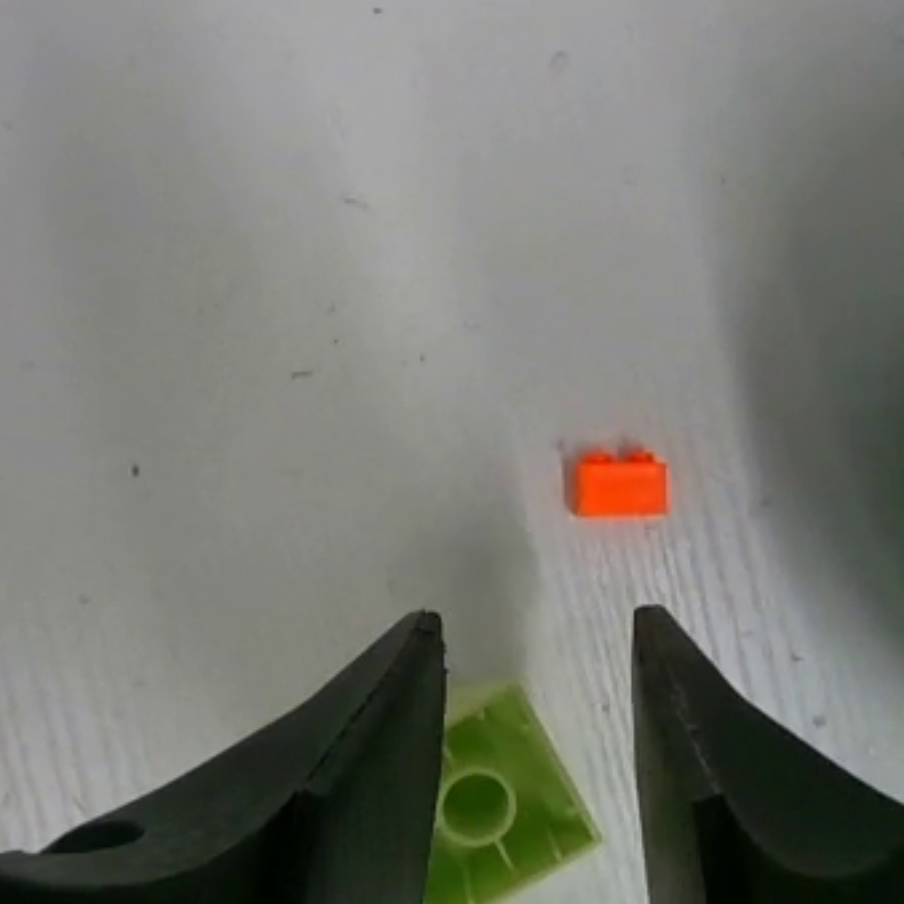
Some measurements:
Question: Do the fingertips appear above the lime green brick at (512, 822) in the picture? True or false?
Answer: True.

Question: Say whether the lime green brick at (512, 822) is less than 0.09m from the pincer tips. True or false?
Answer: True.

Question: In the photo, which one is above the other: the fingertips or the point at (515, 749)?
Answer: The fingertips.

